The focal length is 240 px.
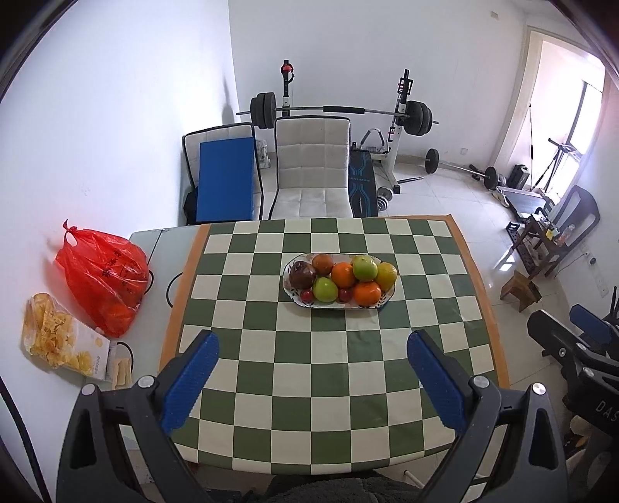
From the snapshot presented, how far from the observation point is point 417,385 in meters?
0.42

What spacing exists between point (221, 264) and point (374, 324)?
41.9cm

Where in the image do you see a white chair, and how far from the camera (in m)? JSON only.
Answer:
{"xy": [312, 170], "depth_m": 1.202}

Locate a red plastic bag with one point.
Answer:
(103, 277)

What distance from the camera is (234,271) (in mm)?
593

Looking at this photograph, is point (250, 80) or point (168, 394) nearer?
point (168, 394)

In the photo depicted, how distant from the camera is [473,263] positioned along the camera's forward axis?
608 millimetres

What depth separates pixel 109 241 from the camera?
45.2 centimetres

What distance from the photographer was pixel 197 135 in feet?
3.24

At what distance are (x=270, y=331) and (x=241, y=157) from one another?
876mm

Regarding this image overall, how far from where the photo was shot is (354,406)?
1.321 ft

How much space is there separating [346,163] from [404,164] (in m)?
1.48

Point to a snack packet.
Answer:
[58,343]

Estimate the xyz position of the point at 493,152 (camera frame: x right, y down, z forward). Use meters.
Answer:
(2.196, -1.337, 1.998)

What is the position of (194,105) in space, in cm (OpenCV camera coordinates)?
(-67.7, -91.2, 102.2)

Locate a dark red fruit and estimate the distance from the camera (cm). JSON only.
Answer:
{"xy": [303, 273], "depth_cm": 51.4}

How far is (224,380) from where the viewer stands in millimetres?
430

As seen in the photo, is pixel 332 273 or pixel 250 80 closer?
pixel 332 273

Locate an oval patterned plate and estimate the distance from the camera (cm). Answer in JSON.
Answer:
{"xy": [341, 306], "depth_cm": 51.6}

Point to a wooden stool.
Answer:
[520, 288]

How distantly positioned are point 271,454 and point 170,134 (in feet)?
4.13

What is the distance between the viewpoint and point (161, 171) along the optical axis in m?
0.86

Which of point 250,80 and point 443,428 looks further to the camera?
point 250,80
